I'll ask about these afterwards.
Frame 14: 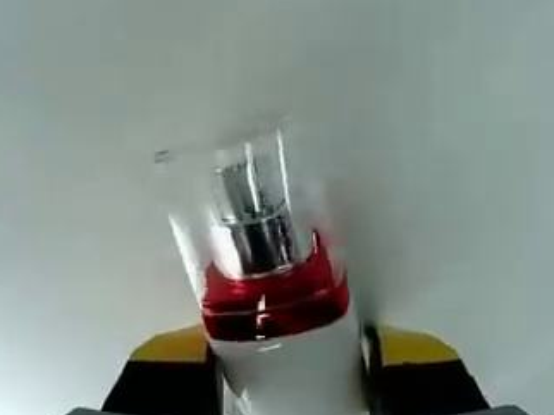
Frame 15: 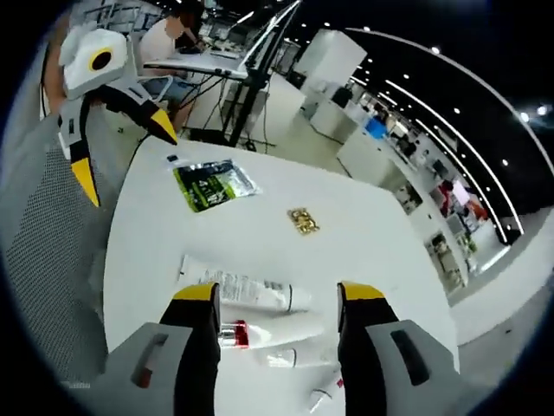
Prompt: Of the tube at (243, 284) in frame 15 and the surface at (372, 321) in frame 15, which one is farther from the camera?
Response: The tube at (243, 284) in frame 15

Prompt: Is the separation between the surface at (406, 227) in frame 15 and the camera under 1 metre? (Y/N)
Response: Y

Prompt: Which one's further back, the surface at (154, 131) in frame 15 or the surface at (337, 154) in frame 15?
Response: The surface at (337, 154) in frame 15

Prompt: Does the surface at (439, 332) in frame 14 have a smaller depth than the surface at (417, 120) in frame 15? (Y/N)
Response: Y

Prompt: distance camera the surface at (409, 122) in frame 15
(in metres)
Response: 4.106 metres

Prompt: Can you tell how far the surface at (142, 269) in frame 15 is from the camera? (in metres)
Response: 0.183 metres

